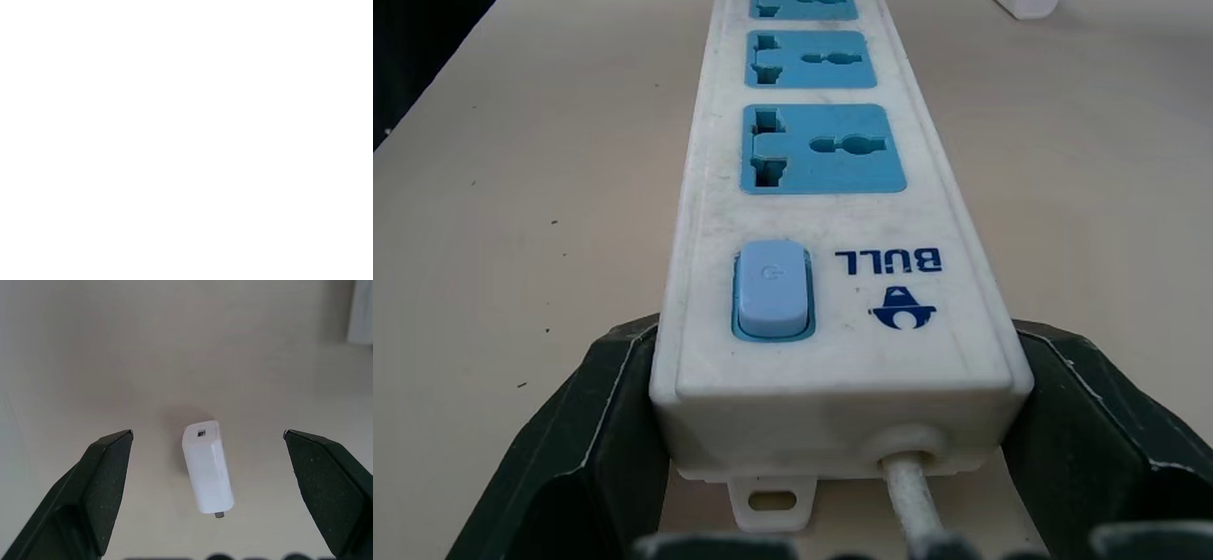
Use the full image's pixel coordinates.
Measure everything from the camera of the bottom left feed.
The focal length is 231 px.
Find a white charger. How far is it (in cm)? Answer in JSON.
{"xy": [208, 466], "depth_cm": 13.1}
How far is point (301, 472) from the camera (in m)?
0.089
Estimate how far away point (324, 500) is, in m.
0.073
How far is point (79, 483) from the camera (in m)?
0.061
